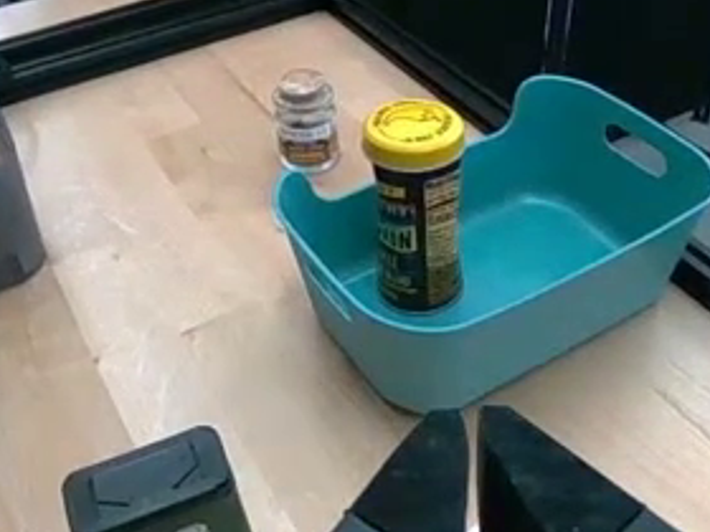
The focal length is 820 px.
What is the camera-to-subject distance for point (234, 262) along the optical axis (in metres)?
0.50

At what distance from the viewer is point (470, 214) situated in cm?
50.2

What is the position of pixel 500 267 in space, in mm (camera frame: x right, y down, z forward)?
(85, 1, 474)

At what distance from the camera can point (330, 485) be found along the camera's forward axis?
1.236ft

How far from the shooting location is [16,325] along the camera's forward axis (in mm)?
469

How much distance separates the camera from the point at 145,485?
0.29 metres

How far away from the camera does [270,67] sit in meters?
0.68

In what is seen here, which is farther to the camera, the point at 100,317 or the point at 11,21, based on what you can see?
the point at 11,21

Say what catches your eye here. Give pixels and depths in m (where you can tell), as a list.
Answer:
- teal tray [571, 254]
- matching jar [414, 206]: 0.400 m

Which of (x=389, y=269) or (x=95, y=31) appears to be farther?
(x=95, y=31)

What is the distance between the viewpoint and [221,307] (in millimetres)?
469

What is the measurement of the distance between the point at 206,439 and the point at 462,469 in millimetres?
231

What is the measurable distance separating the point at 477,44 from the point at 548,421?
1358mm

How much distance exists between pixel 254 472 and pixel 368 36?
429mm

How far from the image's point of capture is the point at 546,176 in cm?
50.6

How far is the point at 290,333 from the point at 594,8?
4.897ft

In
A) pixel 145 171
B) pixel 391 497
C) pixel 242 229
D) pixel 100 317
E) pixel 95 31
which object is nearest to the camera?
pixel 391 497

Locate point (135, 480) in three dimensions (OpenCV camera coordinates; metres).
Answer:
(-0.077, 0.076, 0.289)
